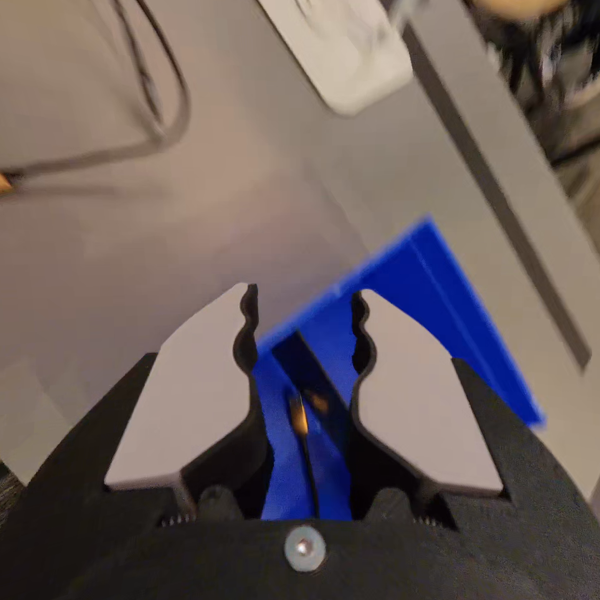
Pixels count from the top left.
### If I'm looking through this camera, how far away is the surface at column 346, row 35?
410 millimetres

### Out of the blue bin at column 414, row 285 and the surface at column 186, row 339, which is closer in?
The surface at column 186, row 339

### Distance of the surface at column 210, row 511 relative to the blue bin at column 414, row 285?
294 millimetres

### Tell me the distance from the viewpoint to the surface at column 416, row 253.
298 millimetres

